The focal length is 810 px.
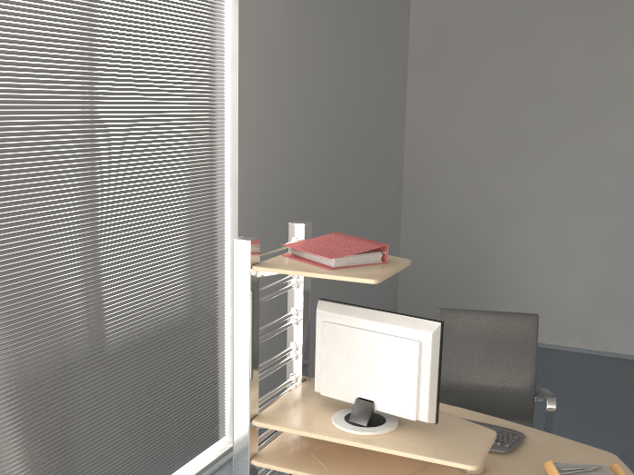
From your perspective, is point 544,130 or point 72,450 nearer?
point 72,450

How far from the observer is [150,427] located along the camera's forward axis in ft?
13.2

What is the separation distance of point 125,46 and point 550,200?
4358 mm

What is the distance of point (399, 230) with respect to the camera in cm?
741

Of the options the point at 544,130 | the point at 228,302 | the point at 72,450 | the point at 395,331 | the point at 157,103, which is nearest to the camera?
the point at 395,331

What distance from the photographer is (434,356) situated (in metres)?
2.81

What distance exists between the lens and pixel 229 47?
4414 millimetres

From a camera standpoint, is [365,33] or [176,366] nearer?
[176,366]

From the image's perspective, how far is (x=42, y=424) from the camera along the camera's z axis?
10.7ft

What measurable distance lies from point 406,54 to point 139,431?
14.5 ft

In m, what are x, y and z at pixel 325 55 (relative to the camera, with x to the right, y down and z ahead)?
(0.05, -1.22, 5.49)

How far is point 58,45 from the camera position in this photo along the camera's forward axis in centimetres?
319

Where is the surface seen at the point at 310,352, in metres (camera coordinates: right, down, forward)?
(-0.05, 0.82, 5.70)

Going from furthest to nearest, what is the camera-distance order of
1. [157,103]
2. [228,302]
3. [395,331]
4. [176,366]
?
1. [228,302]
2. [176,366]
3. [157,103]
4. [395,331]

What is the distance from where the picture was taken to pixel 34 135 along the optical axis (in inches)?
122

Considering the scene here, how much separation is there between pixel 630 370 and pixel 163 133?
174 inches

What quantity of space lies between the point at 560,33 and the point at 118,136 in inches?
172

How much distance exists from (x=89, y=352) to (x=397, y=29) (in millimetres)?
4365

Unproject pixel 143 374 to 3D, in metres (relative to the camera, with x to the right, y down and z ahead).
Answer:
(-0.86, 0.68, 3.92)

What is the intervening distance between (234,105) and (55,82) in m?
1.40

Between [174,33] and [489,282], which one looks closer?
[174,33]

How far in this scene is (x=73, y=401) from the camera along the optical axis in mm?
3436

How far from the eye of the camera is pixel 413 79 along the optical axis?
720cm
